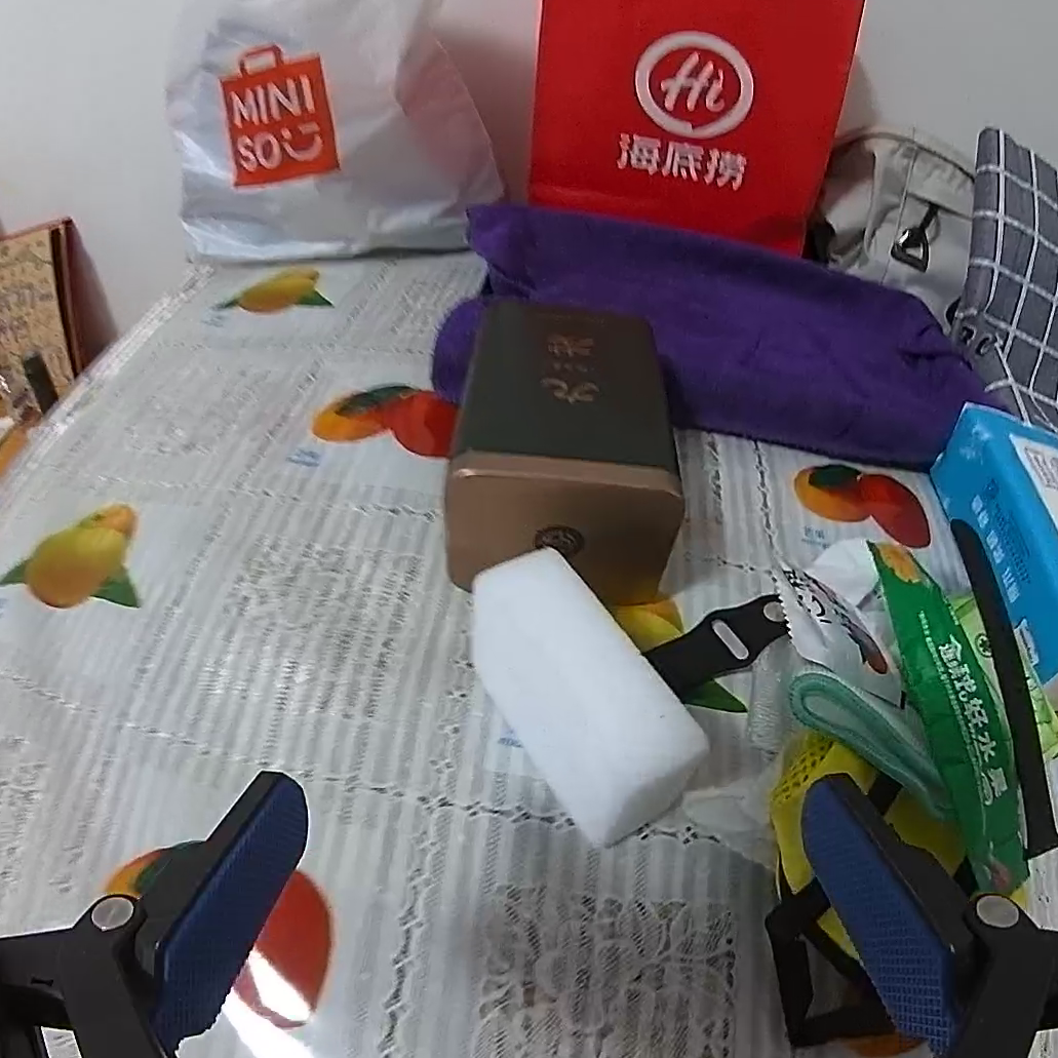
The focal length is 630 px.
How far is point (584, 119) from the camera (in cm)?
36.4
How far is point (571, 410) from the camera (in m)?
0.217
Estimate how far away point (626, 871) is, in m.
0.186
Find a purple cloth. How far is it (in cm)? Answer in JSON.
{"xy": [785, 351], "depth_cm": 37.8}
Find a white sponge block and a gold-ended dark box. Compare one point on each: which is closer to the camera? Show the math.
White sponge block: pixel (592, 712), depth ≈ 16.3 cm
Gold-ended dark box: pixel (563, 443), depth ≈ 20.6 cm
Comparison: 16.3 < 20.6
Closer to the camera: white sponge block
